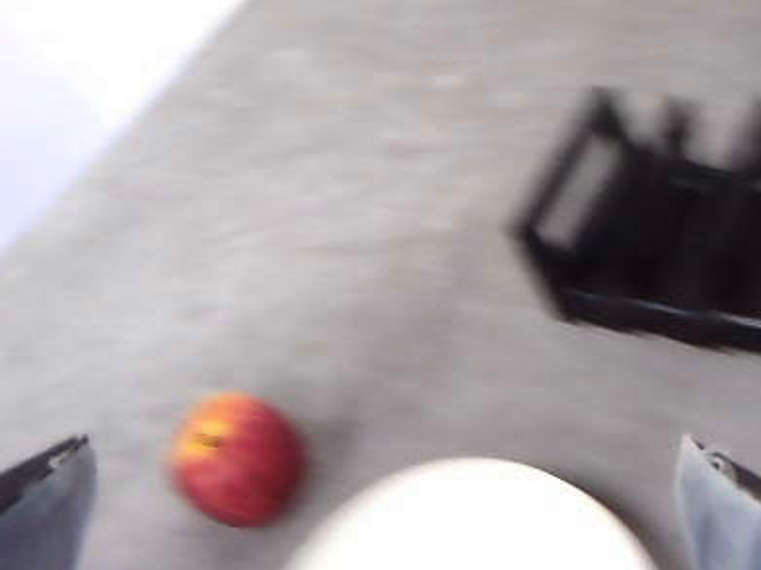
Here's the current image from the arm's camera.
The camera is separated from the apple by 477 millimetres.
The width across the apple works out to 72 millimetres.
